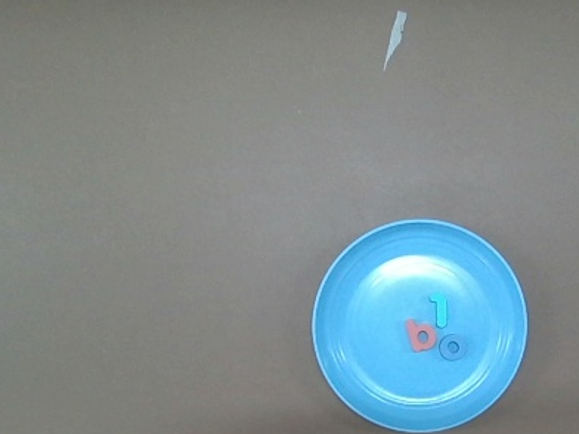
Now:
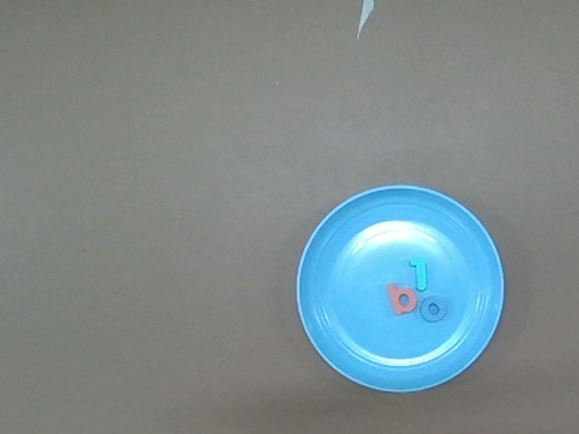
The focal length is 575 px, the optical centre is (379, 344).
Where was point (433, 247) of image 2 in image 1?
[454, 283]
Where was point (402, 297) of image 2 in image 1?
[421, 334]
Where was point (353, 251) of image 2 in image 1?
[372, 285]
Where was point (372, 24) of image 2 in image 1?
[399, 56]
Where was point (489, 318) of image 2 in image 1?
[511, 358]
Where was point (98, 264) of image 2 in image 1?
[107, 291]
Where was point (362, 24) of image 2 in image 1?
[389, 56]
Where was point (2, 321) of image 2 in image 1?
[4, 346]
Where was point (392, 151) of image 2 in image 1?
[415, 184]
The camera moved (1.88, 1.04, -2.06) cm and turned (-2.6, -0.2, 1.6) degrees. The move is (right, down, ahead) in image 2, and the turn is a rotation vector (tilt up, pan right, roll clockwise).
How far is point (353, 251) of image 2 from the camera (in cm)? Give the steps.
Match in image 1: (372, 285)
Lens distortion: small
Corrected for the turn = (372, 285) rotated by (2.6, 0.2, -1.6) degrees = (372, 259)
Disparity in x = 372 - 353 = 19 px
Pixels from centre = 372 - 379 = -7 px
Depth = (focal length * move right - pixels from centre * move ahead) / disparity = (575 * 1.88 - (-7) * (-2.06)) / 19 = (1081 - 14.42) / 19 = 1066.58 / 19 = 56.1 cm
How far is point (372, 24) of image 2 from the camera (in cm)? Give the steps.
Match in image 1: (399, 56)
Lens distortion: small
Corrected for the turn = (399, 56) rotated by (2.6, 0.2, -1.6) degrees = (393, 22)
Disparity in x = 393 - 372 = 21 px
Pixels from centre = 393 - 379 = 14 px
Depth = (focal length * move right - pixels from centre * move ahead) / disparity = (575 * 1.88 - 14 * (-2.06)) / 21 = (1081 - (-28.84)) / 21 = 1109.84 / 21 = 52.8 cm
